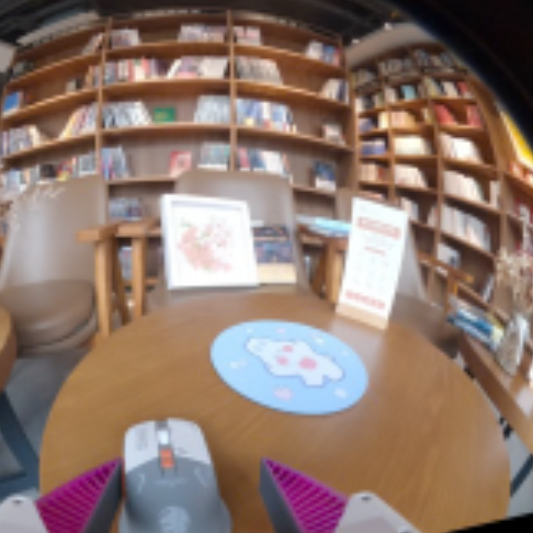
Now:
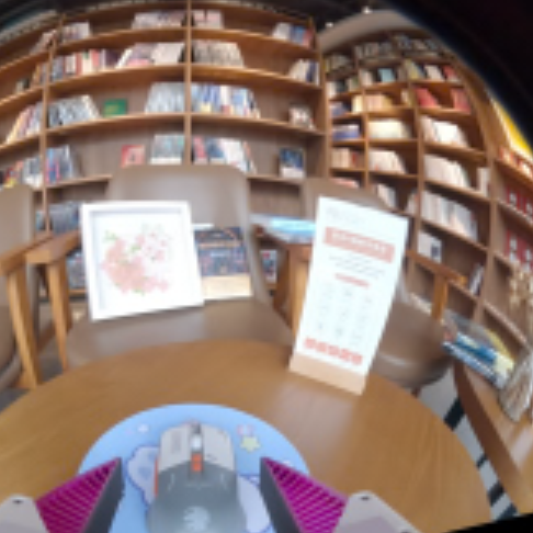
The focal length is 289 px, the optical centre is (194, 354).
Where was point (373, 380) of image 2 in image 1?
[393, 325]
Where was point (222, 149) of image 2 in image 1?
[263, 160]
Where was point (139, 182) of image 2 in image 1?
[204, 182]
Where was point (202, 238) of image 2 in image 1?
[256, 232]
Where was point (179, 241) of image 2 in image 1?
[239, 233]
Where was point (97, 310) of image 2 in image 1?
[174, 280]
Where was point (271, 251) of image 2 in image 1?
[306, 255]
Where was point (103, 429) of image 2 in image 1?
[220, 330]
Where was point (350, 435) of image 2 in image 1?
[381, 347]
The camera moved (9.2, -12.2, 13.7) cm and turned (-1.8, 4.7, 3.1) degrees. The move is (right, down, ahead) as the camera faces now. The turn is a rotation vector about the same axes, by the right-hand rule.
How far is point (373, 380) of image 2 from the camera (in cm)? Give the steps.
Match in image 1: (393, 325)
Lens distortion: too large to triangulate
Estimated depth ≈ 33.8 cm
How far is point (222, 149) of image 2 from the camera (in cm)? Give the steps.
Match in image 1: (263, 160)
Lens distortion: too large to triangulate
Estimated depth ≈ 135.0 cm
